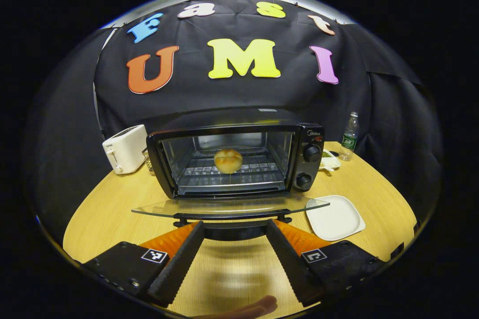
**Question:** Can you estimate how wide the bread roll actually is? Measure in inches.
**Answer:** about 2.5 inches

